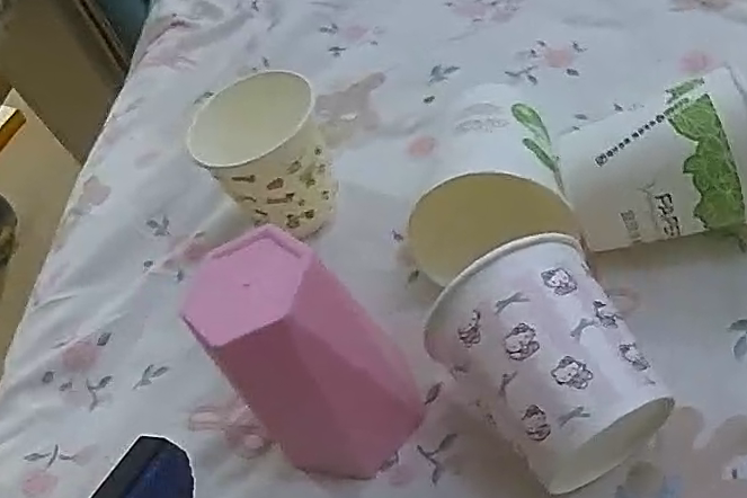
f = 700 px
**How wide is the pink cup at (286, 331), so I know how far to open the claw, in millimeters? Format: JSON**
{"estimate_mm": 54}

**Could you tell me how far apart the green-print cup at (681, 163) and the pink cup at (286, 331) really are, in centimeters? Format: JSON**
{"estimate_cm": 15.7}

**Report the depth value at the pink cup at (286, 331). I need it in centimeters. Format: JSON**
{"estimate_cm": 21.5}

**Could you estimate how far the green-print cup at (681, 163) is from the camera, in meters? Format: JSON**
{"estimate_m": 0.257}

